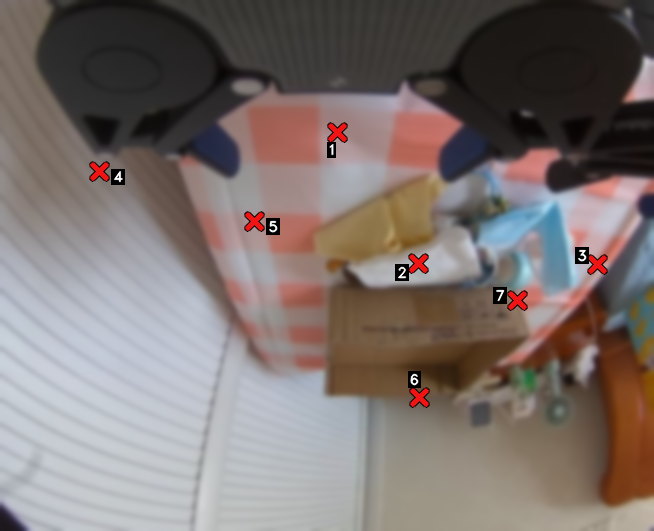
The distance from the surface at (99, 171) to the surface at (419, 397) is 119.3 centimeters.
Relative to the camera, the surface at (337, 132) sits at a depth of 22.6 centimeters.
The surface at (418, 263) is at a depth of 27.5 centimeters.
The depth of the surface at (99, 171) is 31.5 centimeters.
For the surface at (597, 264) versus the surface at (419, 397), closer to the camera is the surface at (597, 264).
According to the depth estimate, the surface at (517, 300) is 35.2 centimeters from the camera.
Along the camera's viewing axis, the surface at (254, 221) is 30.7 centimeters out.
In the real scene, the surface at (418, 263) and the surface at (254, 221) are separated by 16.6 centimeters, point to point.
